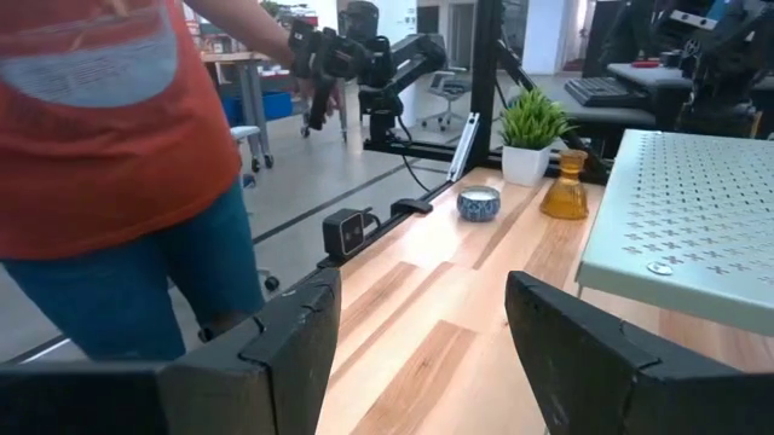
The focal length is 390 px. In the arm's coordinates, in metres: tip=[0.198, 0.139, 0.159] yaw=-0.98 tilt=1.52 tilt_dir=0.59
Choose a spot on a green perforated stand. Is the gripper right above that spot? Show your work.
Green perforated stand: pixel (689, 218)
Where the gripper would land: below the picture
Error right in the picture: about 0.157 m
Error up in the picture: about 0.104 m
Picture right, in the arm's axes = (cos(yaw), sin(yaw)) = (cos(-0.98), sin(-0.98)) = (0.557, -0.830)
Picture up, in the arm's axes = (-sin(yaw), cos(yaw)) = (0.830, 0.557)
Move = error right * picture right + error up * picture up = 0.157 * (0.557, -0.830) + 0.104 * (0.830, 0.557) = (0.174, -0.072) m
New position = tip + move = (0.198, 0.139) + (0.174, -0.072) = (0.372, 0.067) m
Length of the move = sqrt(0.174^2 + (-0.072)^2) = 0.188 m
Lined up (within 0.02 m)? 0.188 >= 0.02, so no
